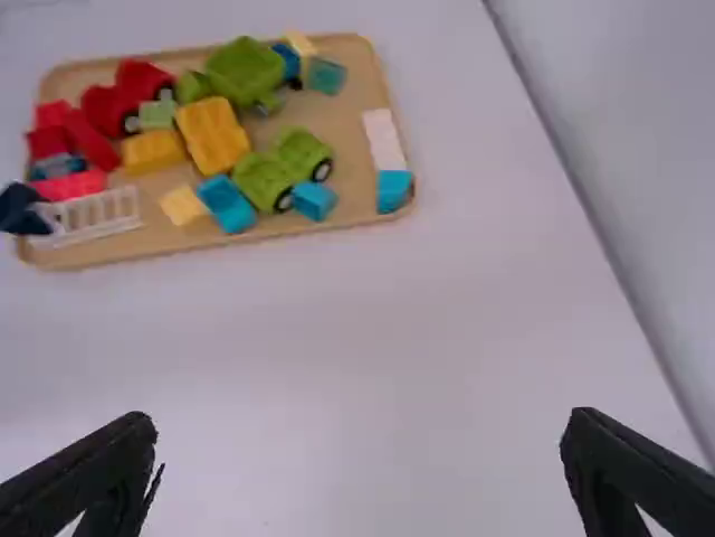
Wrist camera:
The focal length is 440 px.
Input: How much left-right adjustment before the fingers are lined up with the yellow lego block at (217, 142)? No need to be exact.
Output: Approximately 14 cm left.
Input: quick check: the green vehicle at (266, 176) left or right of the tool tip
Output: Confirmed: left.
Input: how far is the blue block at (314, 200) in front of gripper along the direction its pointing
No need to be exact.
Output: Close to 32 cm.
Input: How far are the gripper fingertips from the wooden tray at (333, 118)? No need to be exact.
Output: My estimate: 44 cm.
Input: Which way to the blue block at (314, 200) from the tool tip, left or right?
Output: Confirmed: left.
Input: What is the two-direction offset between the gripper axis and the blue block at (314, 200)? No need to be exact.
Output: Shift 4 cm left and 4 cm down.
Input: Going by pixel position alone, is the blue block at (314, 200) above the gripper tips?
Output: Yes.
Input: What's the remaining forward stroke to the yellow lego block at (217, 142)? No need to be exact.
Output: Something like 38 cm.
